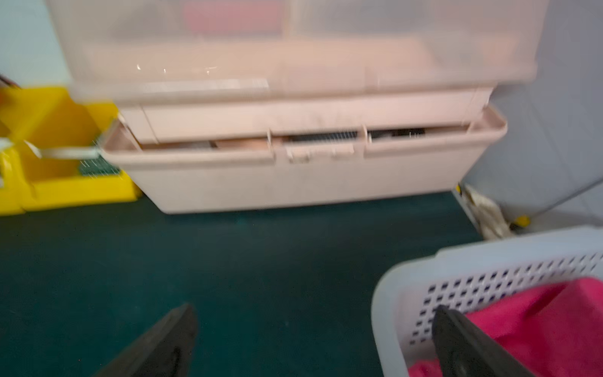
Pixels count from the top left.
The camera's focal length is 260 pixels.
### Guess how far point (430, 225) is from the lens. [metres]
0.338 m

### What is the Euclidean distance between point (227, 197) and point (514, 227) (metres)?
0.362 m

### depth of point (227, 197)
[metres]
0.320 m

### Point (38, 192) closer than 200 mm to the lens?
no

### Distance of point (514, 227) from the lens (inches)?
12.6 in

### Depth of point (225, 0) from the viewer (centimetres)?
21.4 cm

